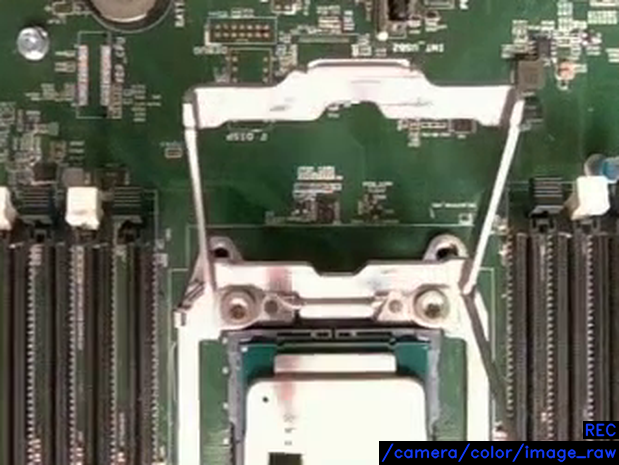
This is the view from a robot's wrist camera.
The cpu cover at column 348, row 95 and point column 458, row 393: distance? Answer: 0.09 m
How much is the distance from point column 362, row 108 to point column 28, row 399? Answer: 0.11 m
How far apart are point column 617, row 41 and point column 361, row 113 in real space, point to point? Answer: 0.07 m
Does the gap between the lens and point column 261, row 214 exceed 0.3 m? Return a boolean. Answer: false
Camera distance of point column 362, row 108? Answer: 0.18 m
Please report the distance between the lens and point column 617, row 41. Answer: 0.18 m
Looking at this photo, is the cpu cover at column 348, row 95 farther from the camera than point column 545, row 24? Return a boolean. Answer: false
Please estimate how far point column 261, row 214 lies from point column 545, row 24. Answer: 0.09 m
